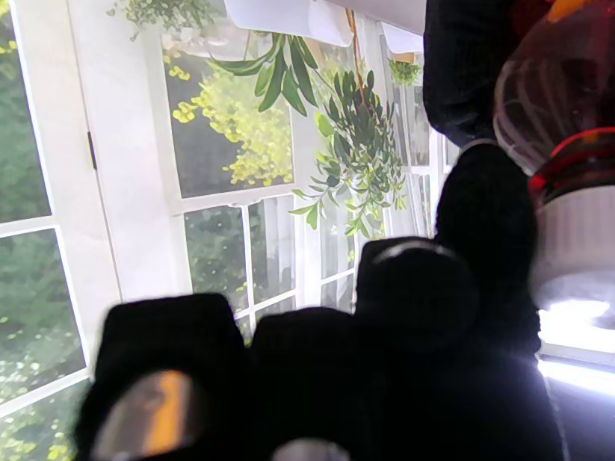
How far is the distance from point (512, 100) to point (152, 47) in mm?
470

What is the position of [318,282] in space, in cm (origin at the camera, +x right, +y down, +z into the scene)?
(2.4, 9.6, 75.1)

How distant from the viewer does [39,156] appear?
1.416 ft

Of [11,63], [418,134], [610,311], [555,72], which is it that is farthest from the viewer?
[418,134]

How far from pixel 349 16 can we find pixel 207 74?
357mm

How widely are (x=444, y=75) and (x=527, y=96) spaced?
0.084ft

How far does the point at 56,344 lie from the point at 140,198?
0.174m

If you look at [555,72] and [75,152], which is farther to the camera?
[75,152]

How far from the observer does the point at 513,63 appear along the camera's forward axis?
115 millimetres

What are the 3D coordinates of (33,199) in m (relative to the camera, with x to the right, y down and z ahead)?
(-0.258, -0.029, 0.433)

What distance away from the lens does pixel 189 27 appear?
513 mm

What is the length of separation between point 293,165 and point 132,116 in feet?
0.826

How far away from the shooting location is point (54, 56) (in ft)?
1.403

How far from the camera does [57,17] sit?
0.424 metres

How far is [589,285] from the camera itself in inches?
3.14

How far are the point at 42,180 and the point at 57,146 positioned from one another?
3.6cm

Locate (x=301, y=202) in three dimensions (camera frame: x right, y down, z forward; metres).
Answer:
(-0.006, -0.047, 0.690)

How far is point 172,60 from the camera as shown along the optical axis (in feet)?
1.654

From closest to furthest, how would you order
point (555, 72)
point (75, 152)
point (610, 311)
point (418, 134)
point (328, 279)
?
point (610, 311)
point (555, 72)
point (75, 152)
point (328, 279)
point (418, 134)

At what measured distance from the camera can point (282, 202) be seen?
0.661 meters

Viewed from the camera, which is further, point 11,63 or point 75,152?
point 75,152

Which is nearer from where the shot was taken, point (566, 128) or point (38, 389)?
point (566, 128)

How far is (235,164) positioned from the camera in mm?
585
